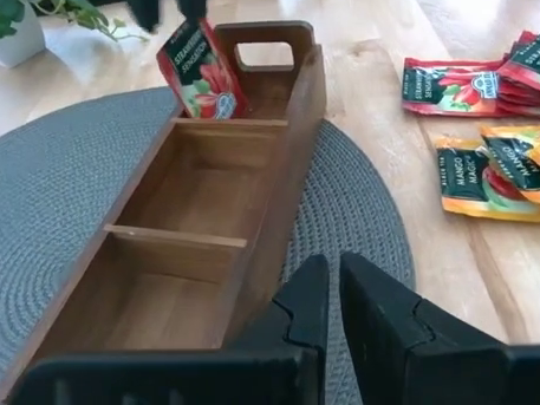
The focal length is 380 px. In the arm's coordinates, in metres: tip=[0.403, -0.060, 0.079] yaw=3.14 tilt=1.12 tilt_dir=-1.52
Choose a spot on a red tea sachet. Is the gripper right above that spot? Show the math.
Red tea sachet: at (199, 74)
Going straight down, the gripper lands at: (340, 365)
Offset right in the image ≈ -0.070 m
Offset up in the image ≈ 0.153 m
Image right, in the arm's axes = (cos(yaw), sin(yaw)) = (cos(3.14), sin(3.14)) = (-1.000, 0.002)
Image up, in the arm's axes = (-sin(yaw), cos(yaw)) = (-0.002, -1.000)
Move = offset right * image right + offset up * image up = -0.070 * (-1.000, 0.002) + 0.153 * (-0.002, -1.000) = (0.070, -0.153) m
Goal = tip + move = (0.403, -0.060) + (0.070, -0.153) = (0.473, -0.213) m
Distance to move = sqrt(0.070^2 + (-0.153)^2) = 0.168 m
Lined up (within 0.02 m)? 0.168 >= 0.02, so no
